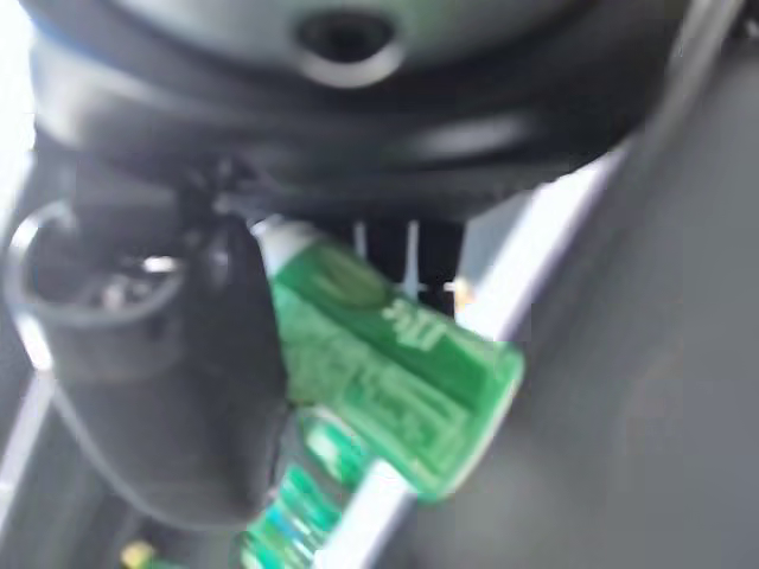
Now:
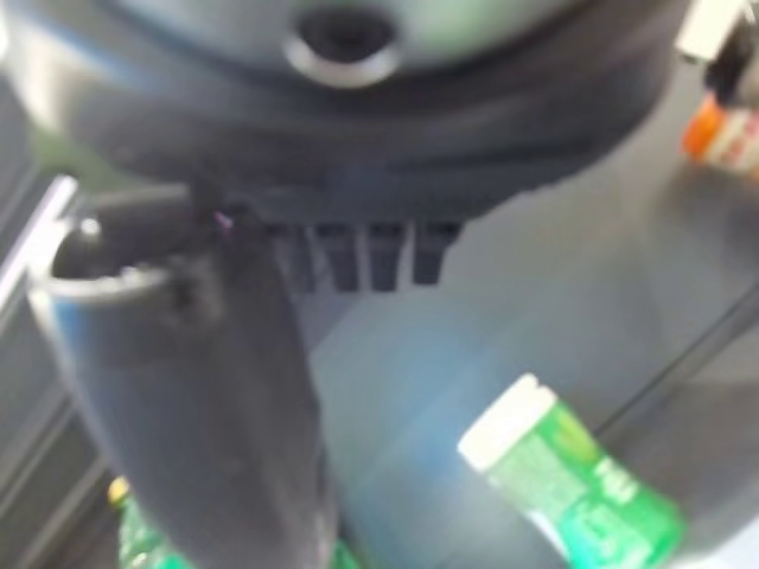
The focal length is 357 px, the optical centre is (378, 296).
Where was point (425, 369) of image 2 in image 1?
hidden
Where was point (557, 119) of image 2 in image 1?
on the gripper
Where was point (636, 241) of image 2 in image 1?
hidden
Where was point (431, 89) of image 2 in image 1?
on the gripper
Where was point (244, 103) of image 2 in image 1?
on the gripper
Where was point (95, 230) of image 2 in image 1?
on the gripper
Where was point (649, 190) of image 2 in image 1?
hidden
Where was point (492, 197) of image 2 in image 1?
on the gripper
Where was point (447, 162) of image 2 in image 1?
on the gripper
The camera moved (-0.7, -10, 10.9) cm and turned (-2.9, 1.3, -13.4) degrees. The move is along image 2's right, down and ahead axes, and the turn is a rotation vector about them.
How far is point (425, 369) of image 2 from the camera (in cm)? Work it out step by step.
In image 1: hidden, so can't triangulate
Depth ≈ 41.4 cm
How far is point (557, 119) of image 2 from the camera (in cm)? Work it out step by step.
In image 1: it moves with the camera, so can't triangulate
Depth ≈ 5.0 cm
